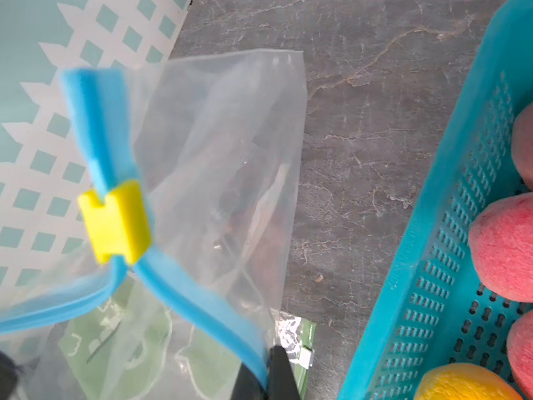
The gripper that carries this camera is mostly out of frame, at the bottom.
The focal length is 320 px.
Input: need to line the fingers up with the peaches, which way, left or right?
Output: right
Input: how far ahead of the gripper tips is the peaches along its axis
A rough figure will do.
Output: 10 centimetres
